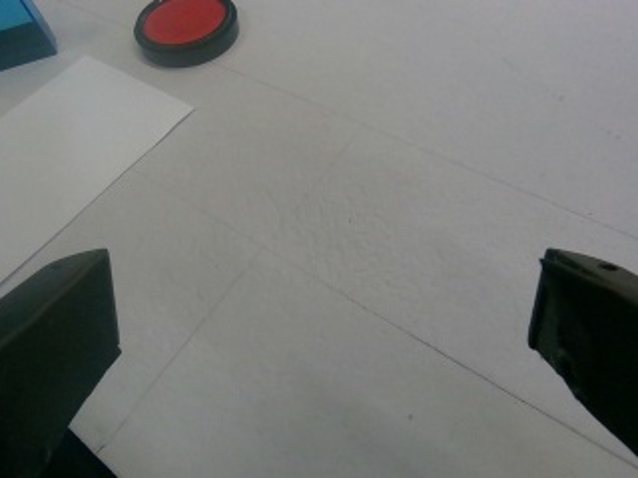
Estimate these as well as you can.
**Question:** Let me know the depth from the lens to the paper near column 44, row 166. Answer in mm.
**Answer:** 233

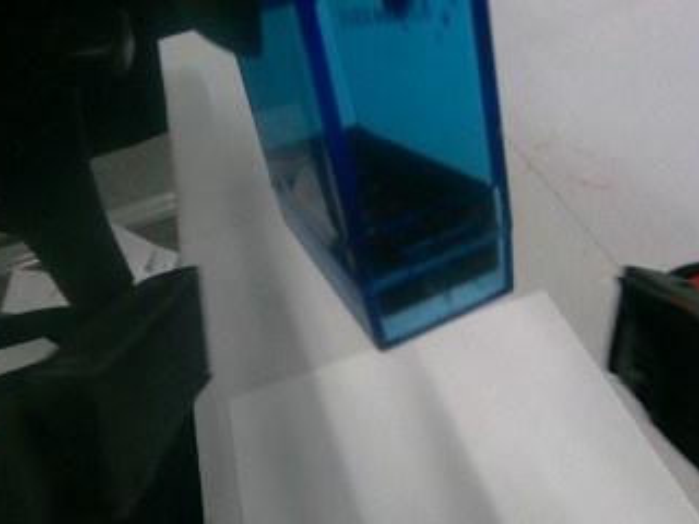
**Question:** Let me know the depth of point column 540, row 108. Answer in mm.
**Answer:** 285

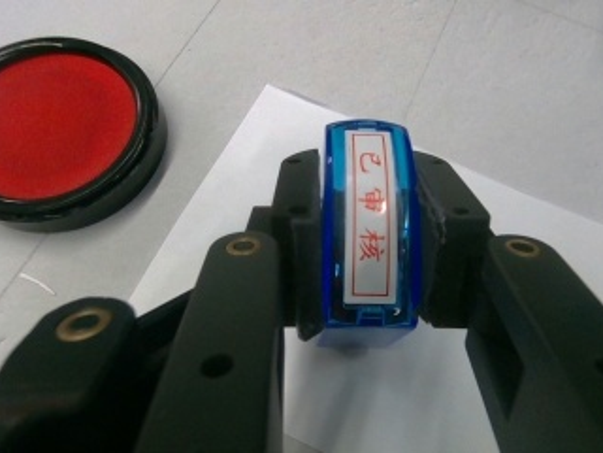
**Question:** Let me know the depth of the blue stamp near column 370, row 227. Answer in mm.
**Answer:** 80

